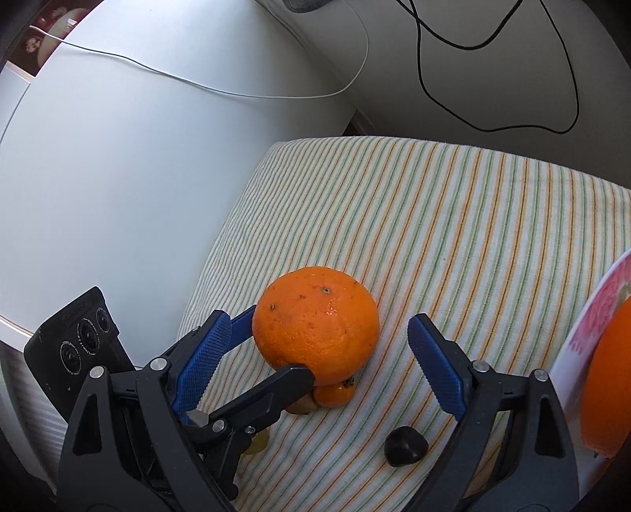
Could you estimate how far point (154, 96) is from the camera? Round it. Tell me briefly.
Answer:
About 21 centimeters.
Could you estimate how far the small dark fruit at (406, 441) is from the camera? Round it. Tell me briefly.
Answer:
About 9 centimeters.
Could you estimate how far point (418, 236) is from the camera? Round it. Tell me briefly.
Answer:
About 15 centimeters.
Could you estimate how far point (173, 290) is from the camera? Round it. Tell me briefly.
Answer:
About 31 centimeters.
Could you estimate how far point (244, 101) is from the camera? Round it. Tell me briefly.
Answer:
About 30 centimeters.
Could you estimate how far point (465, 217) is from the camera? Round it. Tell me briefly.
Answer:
About 13 centimeters.
